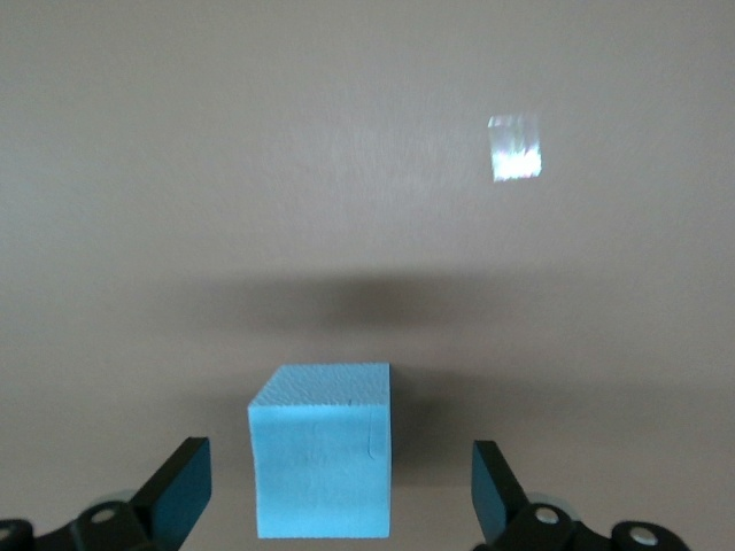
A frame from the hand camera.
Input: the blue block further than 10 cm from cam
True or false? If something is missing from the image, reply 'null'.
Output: true
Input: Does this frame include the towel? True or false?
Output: false
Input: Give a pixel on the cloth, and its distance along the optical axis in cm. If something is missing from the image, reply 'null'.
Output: null
